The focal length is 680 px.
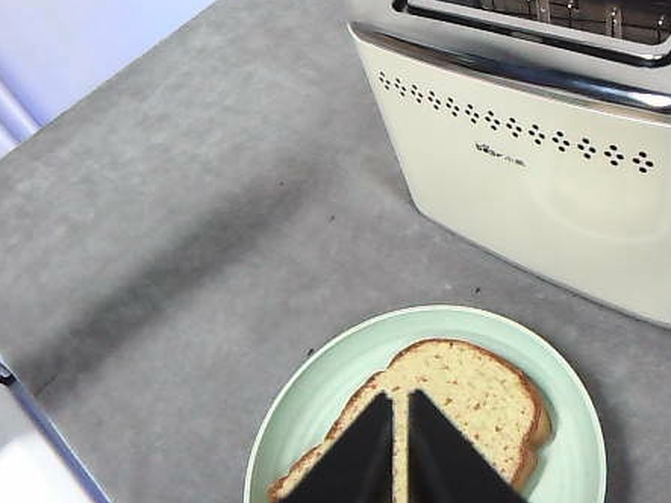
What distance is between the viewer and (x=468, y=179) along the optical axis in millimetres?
405

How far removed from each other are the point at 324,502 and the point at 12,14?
134.9 cm

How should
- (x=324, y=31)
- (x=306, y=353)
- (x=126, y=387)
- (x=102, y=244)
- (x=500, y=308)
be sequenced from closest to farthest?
(x=500, y=308), (x=306, y=353), (x=126, y=387), (x=102, y=244), (x=324, y=31)

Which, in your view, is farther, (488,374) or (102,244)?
(102,244)

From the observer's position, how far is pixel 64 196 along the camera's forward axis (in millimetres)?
691

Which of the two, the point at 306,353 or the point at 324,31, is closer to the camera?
the point at 306,353

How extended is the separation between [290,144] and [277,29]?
0.208 metres

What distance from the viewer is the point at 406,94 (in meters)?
0.385

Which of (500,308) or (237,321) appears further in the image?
(237,321)

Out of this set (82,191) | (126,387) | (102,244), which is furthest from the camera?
(82,191)

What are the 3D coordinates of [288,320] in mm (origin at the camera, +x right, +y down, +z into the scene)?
(-34, 50, 497)

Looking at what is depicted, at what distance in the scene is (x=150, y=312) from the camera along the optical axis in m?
0.549

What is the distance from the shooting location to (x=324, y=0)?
77.8cm

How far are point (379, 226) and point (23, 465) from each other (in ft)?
0.986

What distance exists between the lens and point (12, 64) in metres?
1.281

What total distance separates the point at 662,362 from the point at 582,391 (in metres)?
0.060

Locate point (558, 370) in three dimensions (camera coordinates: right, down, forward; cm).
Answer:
(12.5, 6.7, 37.5)

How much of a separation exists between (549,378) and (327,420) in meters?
0.137

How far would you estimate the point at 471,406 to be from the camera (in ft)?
1.252

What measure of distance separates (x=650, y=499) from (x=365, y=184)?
0.319m

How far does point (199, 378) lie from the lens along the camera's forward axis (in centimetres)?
49.1

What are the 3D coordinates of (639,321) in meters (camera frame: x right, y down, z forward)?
(0.185, 0.043, 0.402)

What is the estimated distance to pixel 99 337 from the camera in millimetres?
550
